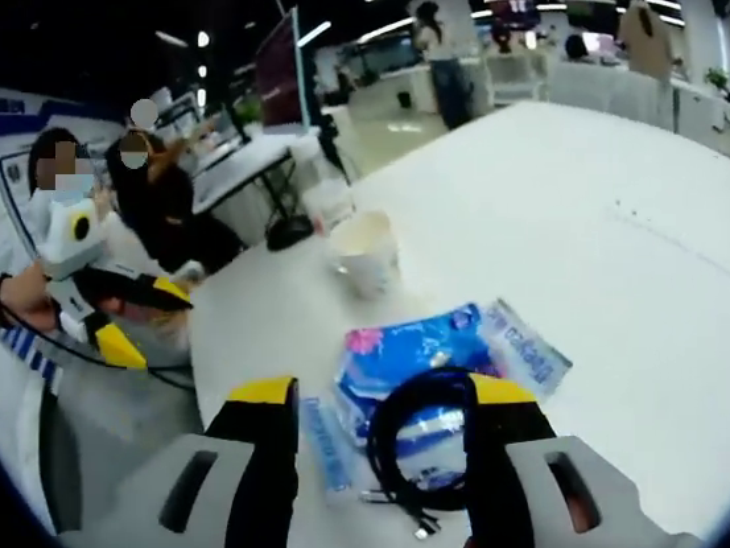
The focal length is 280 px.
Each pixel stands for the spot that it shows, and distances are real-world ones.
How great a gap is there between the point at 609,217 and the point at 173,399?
2.057ft

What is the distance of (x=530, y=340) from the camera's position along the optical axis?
18.9 centimetres

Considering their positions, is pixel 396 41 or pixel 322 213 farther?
pixel 396 41

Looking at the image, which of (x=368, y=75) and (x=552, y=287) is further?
(x=368, y=75)

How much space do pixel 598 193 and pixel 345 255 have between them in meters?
0.392

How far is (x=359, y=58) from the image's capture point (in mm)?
3572

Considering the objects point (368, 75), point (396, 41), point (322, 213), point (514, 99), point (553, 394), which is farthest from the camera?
point (368, 75)

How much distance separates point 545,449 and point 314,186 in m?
0.290

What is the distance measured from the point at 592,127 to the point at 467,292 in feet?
2.138

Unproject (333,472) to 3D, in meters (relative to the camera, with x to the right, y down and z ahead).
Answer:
(-0.024, 0.151, 0.173)

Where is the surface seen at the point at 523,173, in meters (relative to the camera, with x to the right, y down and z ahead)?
(0.274, -0.169, 0.406)

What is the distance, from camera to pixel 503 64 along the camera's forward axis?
1.819m

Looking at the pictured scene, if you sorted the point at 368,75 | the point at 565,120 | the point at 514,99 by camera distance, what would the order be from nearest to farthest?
1. the point at 565,120
2. the point at 514,99
3. the point at 368,75

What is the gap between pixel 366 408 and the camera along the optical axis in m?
0.194

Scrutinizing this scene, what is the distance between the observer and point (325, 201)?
0.292 m

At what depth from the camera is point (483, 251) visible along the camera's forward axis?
1.023 ft

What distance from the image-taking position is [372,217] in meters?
0.291

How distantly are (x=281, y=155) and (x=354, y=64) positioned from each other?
454.2 centimetres

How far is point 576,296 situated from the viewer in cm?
22.0

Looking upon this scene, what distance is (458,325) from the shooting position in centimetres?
22.9

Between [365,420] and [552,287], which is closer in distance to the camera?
[365,420]

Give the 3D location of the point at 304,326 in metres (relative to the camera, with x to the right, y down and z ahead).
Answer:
(-0.071, 0.062, 0.319)

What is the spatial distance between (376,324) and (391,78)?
4450mm
